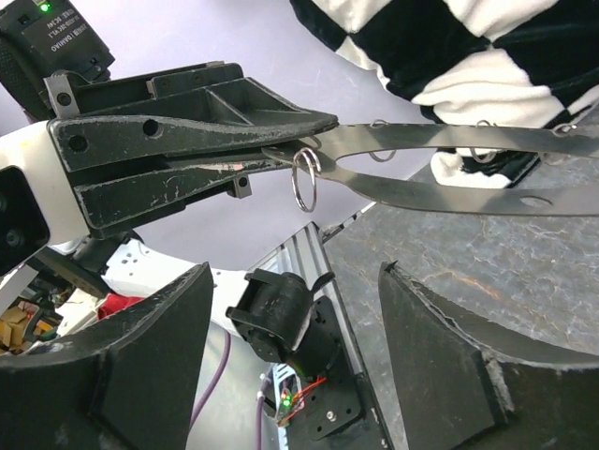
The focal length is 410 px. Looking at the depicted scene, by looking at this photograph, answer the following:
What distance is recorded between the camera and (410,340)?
0.108 m

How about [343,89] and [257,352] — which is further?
[343,89]

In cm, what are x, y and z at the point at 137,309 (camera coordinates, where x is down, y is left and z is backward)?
(2.1, 4.0, -9.8)

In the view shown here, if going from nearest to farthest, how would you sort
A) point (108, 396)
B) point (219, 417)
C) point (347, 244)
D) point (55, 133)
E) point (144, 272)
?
point (108, 396)
point (55, 133)
point (144, 272)
point (219, 417)
point (347, 244)

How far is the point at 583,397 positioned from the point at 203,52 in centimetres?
64.8

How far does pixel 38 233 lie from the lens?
0.632 feet

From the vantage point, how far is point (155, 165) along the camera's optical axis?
18.9 cm

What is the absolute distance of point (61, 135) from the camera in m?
0.171

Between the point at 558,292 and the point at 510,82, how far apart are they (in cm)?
24.8

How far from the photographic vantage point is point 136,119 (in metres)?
0.176

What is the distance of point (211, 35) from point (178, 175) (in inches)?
19.25

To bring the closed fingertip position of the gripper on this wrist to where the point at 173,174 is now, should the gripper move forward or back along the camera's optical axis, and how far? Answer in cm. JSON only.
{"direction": "forward", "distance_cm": 3.7}

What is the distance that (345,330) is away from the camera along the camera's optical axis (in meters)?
0.526

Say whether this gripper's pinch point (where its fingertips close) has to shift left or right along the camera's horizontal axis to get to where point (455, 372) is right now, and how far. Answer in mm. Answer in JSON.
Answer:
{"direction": "right", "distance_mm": 32}

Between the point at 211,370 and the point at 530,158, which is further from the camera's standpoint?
the point at 211,370

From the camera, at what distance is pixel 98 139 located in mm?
176

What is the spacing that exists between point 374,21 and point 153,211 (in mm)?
387

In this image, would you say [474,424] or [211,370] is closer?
[474,424]

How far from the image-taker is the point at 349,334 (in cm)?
51.8

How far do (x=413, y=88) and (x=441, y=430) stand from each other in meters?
0.529

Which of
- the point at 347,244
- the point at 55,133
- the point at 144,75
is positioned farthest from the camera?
the point at 347,244

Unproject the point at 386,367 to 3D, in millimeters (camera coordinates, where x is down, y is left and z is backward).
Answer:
(160, -97, -451)

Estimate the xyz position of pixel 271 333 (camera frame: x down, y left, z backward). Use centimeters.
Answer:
(11.1, 2.8, -41.4)

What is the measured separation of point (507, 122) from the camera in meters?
0.494

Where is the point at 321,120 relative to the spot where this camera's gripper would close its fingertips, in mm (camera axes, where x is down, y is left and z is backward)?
(-60, -11, -16)

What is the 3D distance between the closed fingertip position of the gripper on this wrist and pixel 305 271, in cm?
53.3

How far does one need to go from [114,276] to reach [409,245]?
0.384 m
